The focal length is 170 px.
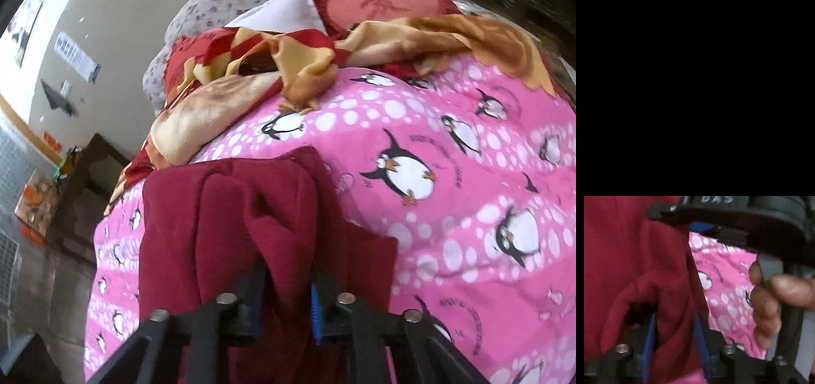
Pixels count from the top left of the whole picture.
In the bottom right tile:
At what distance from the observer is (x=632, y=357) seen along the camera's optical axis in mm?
77

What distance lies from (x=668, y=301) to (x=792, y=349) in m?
0.102

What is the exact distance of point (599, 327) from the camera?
103 millimetres

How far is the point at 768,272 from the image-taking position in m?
0.119

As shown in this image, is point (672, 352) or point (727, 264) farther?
point (727, 264)

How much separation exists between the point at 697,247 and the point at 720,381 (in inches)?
9.60

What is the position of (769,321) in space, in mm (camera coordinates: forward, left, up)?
(117, -51, -24)

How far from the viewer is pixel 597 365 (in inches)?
2.73

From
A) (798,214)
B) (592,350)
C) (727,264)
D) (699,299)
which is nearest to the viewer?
(798,214)

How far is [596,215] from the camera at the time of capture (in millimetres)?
110

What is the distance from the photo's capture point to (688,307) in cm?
14.0

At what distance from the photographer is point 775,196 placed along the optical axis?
0.076 metres

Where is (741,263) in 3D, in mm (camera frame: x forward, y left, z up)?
(339, -86, 51)

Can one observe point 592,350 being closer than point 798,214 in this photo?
No

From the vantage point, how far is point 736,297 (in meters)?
0.286

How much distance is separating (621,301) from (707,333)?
0.063m

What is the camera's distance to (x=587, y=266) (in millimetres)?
102

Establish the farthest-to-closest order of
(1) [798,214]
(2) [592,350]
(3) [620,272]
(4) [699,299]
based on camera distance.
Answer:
(4) [699,299] > (3) [620,272] > (2) [592,350] > (1) [798,214]

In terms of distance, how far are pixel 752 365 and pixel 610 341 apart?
0.090 meters

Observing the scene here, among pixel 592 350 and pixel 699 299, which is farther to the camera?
pixel 699 299

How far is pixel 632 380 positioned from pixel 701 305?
13.1 centimetres

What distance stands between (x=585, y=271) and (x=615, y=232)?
0.135 feet

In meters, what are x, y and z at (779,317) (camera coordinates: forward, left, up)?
(0.117, -0.060, -0.021)
